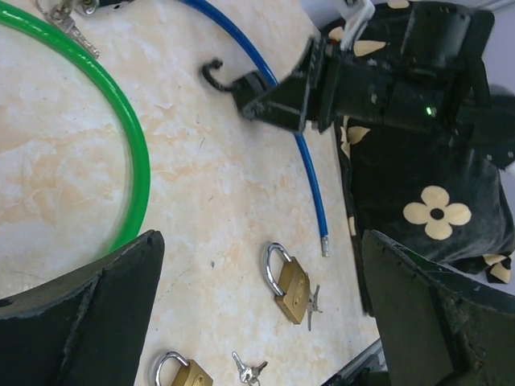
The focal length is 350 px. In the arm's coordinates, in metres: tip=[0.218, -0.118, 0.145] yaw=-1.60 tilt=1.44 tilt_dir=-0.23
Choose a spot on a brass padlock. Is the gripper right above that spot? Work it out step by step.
Brass padlock: pixel (290, 289)
Going straight down, the gripper lands at: (81, 276)
Offset right in the picture ≈ 0.251 m
Offset up in the picture ≈ 0.031 m (measured in the arm's xy plane; from this camera angle, the point appears below the landing spot)
Picture right, in the arm's axes = (cos(yaw), sin(yaw)) = (cos(-1.60), sin(-1.60)) = (-0.029, -1.000)
Picture up, in the arm's axes = (-sin(yaw), cos(yaw)) = (1.000, -0.029)
Move = offset right × picture right + offset up × picture up = 0.251 × (-0.029, -1.000) + 0.031 × (1.000, -0.029) = (0.024, -0.252) m
New position = tip + move = (0.218, -0.118) + (0.024, -0.252) = (0.242, -0.370) m
Length of the move = √(0.024² + (-0.252)²) = 0.253 m
Lined up (within 0.02 m)? 0.253 ≥ 0.02, so no
